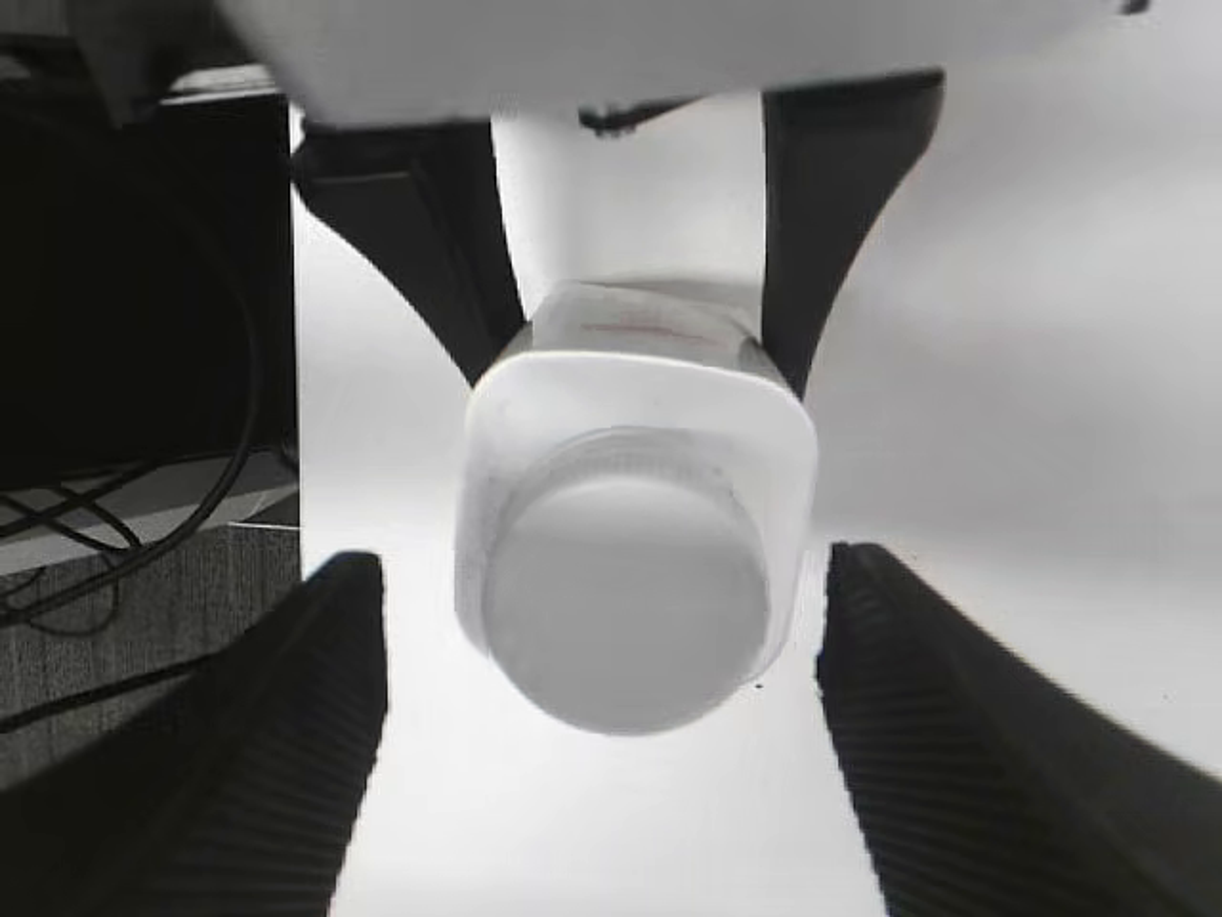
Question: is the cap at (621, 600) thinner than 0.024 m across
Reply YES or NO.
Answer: NO

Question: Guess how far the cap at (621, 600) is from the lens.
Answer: Around 12.3 cm.

